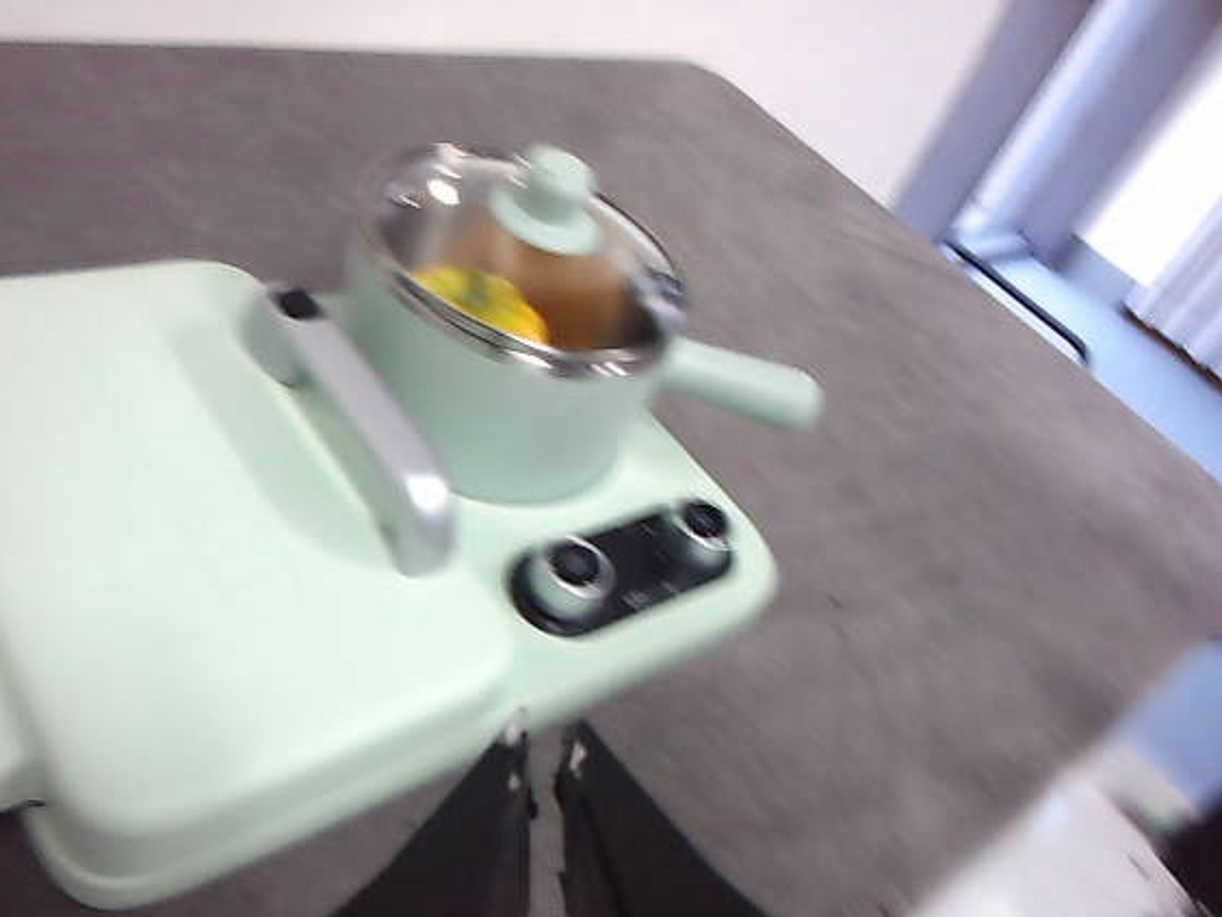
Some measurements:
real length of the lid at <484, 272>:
152 mm
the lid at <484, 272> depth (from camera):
491 mm
